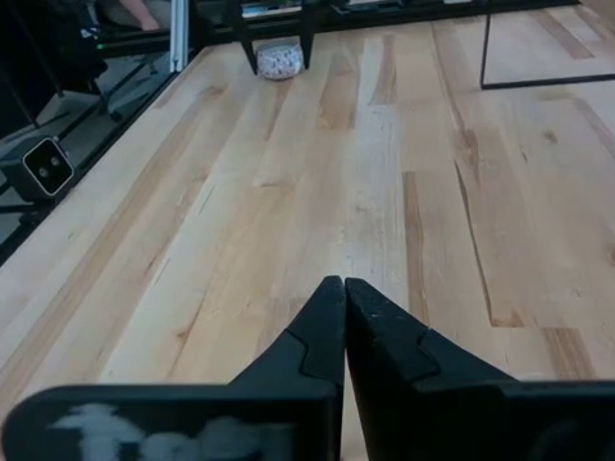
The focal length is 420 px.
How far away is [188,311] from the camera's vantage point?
272mm

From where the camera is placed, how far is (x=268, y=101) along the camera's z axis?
1.645 ft

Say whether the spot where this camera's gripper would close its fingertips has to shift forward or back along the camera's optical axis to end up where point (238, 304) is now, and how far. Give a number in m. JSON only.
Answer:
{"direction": "forward", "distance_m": 0.161}

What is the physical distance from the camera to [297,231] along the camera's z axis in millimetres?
315

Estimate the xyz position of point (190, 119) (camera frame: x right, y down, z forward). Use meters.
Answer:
(-0.140, -0.132, 0.497)

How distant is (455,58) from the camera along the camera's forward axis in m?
0.516

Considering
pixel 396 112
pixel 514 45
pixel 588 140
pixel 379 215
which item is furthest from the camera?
pixel 514 45

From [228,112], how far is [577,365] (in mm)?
425

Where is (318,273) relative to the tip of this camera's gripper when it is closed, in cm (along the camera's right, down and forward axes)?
(-0.4, 1.1, 17.1)

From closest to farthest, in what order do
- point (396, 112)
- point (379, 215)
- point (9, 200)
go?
point (379, 215), point (396, 112), point (9, 200)

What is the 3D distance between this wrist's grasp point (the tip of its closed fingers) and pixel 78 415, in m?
0.081

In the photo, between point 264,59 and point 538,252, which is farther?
point 264,59

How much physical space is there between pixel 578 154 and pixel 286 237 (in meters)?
0.245

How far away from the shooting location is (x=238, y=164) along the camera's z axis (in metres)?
0.402

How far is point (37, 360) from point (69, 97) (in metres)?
3.544

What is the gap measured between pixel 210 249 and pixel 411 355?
0.868 feet

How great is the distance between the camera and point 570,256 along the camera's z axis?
25.7cm

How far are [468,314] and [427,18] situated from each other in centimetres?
56.4

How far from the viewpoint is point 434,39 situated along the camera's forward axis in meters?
0.577

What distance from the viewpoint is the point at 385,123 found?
0.420 meters

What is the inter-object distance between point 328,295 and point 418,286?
17.9 cm

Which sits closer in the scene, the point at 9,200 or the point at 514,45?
the point at 514,45

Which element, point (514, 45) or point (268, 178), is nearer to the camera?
point (268, 178)

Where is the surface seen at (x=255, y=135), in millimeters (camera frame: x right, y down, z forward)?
(-55, -101, 443)

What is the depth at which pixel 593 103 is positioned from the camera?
1.272 ft

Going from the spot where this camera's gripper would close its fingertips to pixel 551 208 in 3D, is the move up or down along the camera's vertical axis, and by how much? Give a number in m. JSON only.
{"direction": "up", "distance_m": 0.034}

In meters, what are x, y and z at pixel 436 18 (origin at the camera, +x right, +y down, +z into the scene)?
(0.200, -0.330, 0.642)
